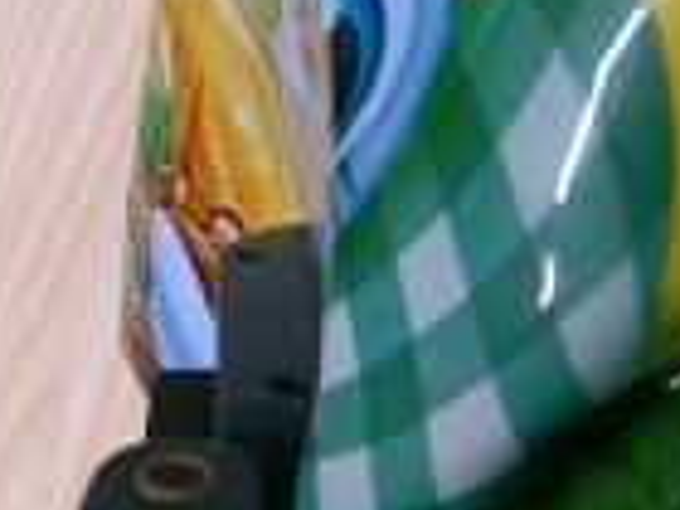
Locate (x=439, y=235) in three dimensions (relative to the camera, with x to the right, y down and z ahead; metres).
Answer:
(0.005, -0.001, 0.056)

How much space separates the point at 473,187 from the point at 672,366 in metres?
0.01

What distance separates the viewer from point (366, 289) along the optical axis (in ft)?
0.20

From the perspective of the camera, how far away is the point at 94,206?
23.5 centimetres

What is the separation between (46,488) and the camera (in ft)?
0.72

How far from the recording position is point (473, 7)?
0.05 m

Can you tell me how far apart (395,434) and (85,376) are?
0.564 feet

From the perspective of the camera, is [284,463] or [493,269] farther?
[284,463]

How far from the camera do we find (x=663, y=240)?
49 millimetres

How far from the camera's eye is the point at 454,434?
58 millimetres

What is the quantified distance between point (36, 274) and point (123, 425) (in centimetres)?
4.8

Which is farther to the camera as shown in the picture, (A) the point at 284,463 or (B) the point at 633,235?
(A) the point at 284,463

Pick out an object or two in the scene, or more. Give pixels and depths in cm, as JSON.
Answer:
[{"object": "bag", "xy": [497, 293], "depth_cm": 5.4}]

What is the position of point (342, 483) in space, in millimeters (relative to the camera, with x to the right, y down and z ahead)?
(0, 14, 65)

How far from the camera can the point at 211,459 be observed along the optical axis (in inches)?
3.06

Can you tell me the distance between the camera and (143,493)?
75 mm
